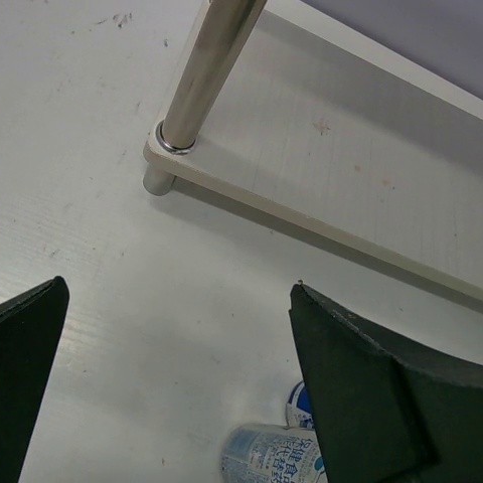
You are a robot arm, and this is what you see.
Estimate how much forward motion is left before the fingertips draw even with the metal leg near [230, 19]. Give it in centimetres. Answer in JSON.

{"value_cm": 11.8}

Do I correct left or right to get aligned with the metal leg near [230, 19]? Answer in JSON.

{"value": "right"}

